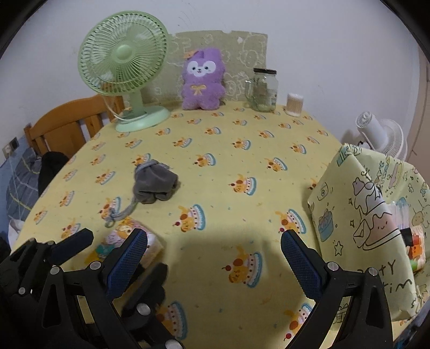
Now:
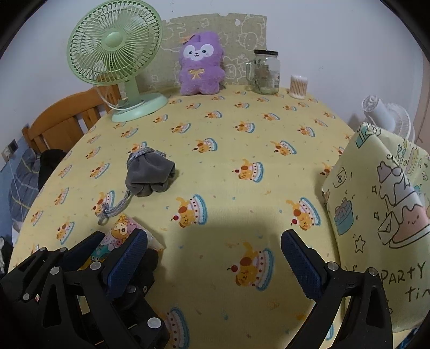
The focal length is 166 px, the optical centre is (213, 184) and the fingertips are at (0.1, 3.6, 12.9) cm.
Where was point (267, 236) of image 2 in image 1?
[257, 241]
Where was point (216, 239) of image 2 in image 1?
[212, 242]
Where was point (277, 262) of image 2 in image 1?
[265, 263]
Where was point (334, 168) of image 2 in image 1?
[318, 183]
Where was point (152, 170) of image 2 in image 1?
[158, 181]
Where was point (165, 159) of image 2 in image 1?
[169, 171]
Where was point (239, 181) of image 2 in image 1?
[234, 194]
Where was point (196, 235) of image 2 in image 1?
[196, 239]
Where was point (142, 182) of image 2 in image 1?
[148, 190]
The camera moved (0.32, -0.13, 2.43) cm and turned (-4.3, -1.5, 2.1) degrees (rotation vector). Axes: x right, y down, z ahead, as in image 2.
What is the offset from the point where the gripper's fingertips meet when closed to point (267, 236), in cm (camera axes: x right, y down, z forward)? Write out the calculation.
Same point in image 1: (257, 241)
Lens distortion: too large to triangulate
Estimated depth ≈ 13.9 cm
Right of the camera ≈ 4.8 cm
Down from the camera ≈ 4.7 cm
Offset = (right, down, depth) − fingertips = (4.8, 4.7, 13.9) − (0.1, 3.6, 12.9) = (4.7, 1.1, 1.0) cm
Would the fingertips close on that exact spot? maybe
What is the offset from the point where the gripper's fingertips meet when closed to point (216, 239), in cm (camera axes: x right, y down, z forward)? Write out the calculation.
Same point in image 1: (212, 242)
Lens distortion: too large to triangulate
Estimated depth ≈ 14.2 cm
Right of the camera ≈ 0.2 cm
Down from the camera ≈ 4.9 cm
Offset = (right, down, depth) − fingertips = (0.2, 4.9, 14.2) − (0.1, 3.6, 12.9) = (0.1, 1.3, 1.3) cm
Would the fingertips close on that exact spot? maybe
